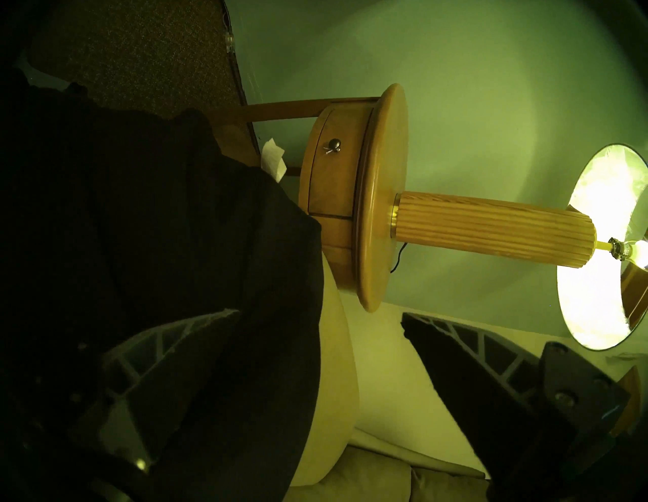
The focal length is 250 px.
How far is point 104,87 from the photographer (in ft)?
1.43

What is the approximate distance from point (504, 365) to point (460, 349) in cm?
1.5

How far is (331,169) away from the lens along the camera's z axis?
381mm

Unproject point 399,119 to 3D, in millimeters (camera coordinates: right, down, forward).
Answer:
(146, -246, 447)

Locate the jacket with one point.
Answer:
[140, 210]

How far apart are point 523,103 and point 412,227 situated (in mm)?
518

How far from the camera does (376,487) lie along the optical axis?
379mm

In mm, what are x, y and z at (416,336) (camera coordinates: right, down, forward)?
(38, 35, 96)

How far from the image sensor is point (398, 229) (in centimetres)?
54.3

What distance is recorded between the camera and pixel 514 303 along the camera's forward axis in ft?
3.42

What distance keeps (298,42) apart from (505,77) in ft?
2.05

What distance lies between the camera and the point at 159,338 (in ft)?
0.24

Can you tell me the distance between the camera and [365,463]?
421 millimetres

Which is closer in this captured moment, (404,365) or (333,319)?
(333,319)

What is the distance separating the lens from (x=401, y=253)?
3.640ft

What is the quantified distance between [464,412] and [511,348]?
0.03 meters

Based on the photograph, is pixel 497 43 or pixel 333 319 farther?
pixel 497 43

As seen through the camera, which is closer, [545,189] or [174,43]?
[174,43]
